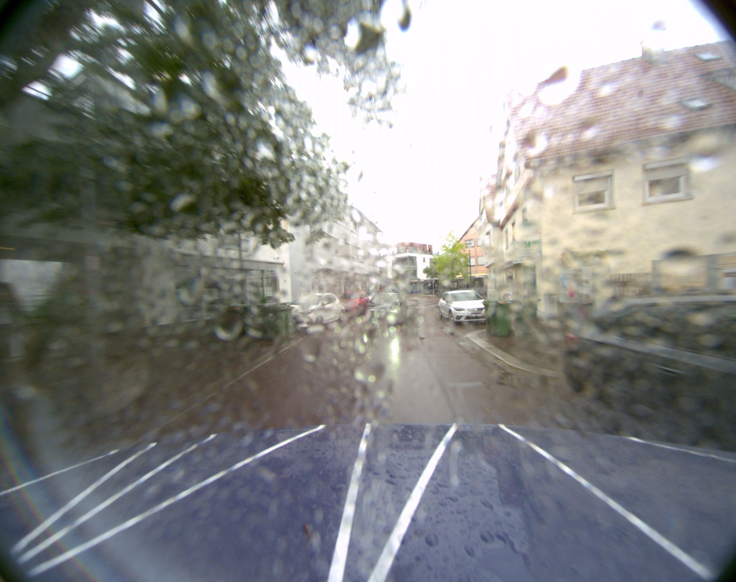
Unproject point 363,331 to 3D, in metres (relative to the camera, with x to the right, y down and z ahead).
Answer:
(-0.23, 1.54, 10.55)

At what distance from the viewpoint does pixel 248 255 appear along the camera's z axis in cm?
1278

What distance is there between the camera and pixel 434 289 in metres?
36.4

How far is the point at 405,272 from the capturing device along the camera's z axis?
193 ft

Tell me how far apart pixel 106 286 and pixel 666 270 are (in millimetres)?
17902

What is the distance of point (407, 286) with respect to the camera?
6521cm

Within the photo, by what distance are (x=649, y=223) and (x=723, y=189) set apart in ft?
6.13

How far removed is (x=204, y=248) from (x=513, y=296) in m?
16.8

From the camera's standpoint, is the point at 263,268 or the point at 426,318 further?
the point at 426,318

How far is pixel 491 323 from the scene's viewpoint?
25.6 ft

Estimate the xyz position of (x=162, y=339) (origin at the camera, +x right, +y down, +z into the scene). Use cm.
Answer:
(-737, 161, 922)

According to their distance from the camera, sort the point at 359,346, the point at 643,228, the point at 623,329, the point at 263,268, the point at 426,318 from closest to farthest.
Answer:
the point at 623,329
the point at 359,346
the point at 643,228
the point at 263,268
the point at 426,318

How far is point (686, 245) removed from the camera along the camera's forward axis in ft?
26.6

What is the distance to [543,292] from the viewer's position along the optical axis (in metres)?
9.84

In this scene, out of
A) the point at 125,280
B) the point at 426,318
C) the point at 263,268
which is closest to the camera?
the point at 125,280

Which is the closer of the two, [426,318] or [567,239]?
[567,239]

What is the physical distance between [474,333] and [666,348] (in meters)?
8.35

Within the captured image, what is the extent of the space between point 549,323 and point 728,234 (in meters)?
5.38

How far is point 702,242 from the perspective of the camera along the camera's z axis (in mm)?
7971

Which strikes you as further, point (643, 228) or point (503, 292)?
point (503, 292)

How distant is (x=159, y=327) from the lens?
30.1 feet

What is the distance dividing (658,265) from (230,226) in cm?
1173

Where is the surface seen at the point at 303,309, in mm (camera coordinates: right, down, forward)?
(-2657, 628, 10331)
